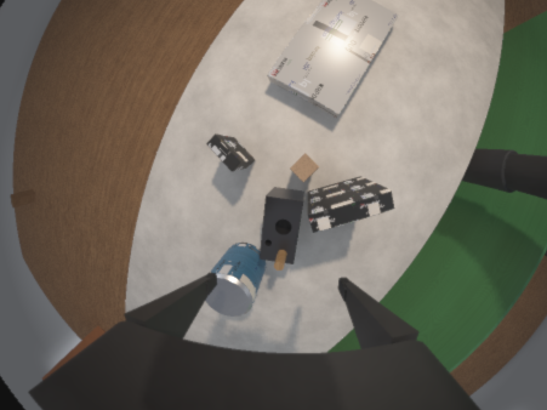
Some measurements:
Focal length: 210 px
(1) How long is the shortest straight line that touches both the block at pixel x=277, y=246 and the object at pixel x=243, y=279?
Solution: 2.3cm
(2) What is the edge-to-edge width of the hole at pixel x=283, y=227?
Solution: 2.1cm
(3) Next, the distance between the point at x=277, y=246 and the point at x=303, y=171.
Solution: 10.6cm
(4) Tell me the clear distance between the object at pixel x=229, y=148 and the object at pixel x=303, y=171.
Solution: 5.9cm
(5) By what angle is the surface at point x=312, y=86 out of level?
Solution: 0°
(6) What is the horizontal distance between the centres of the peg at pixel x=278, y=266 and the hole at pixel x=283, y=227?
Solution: 3.7cm
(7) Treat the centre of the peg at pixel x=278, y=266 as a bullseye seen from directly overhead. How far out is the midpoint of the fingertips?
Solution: 2.4cm
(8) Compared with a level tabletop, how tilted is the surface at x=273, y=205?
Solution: 0°
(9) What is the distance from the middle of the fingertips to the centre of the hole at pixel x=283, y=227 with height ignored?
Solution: 1.5cm
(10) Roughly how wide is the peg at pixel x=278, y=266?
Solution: 1.2cm
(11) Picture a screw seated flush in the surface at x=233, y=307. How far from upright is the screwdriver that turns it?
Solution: 0°
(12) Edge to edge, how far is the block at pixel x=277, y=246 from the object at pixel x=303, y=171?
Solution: 2.5cm
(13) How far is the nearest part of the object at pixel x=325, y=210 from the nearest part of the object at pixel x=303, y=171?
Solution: 2.6cm
